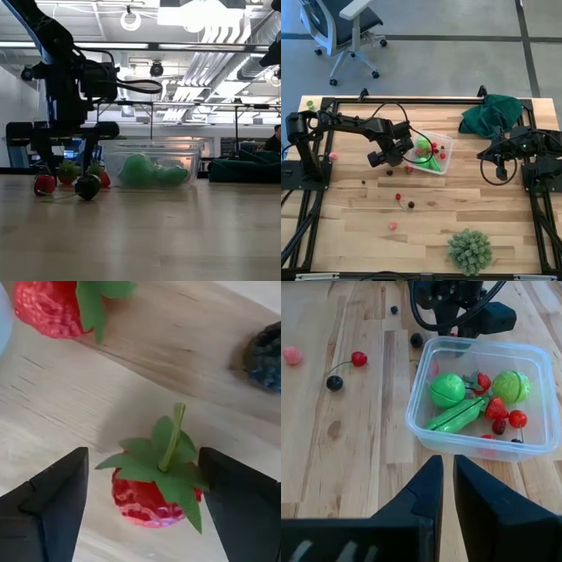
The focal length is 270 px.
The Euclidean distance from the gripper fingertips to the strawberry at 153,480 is eighteen millimetres.
